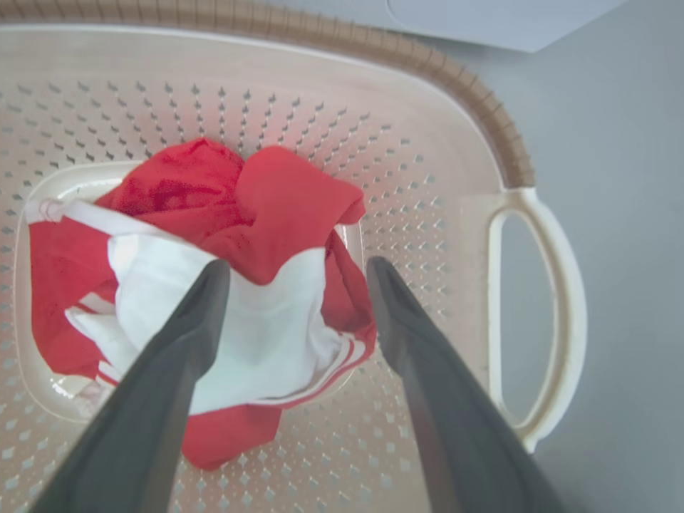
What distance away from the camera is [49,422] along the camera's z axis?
8.08 inches

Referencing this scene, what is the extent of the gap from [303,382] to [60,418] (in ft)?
0.614

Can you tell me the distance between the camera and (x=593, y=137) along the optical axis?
1.237 feet

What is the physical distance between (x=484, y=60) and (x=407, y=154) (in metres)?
0.200

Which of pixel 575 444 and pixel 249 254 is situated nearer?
pixel 249 254

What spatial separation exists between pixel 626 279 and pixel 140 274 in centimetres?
46.5

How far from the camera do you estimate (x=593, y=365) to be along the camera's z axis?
0.388m

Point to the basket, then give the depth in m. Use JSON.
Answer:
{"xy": [459, 79], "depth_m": 0.158}

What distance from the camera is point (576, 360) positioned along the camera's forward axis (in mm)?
152

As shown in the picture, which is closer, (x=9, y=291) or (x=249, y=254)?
(x=249, y=254)

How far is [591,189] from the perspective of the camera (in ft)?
1.242

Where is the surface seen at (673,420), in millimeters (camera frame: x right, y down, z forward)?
(382, 189, 425)

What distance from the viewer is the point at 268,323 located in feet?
0.482

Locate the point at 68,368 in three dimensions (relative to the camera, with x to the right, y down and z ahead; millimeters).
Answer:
(-166, 68, 197)

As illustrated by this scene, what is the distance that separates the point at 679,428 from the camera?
429mm

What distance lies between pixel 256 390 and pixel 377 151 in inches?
6.07

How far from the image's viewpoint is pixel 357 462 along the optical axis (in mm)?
225

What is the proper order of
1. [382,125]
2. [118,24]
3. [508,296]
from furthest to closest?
[508,296] > [382,125] > [118,24]
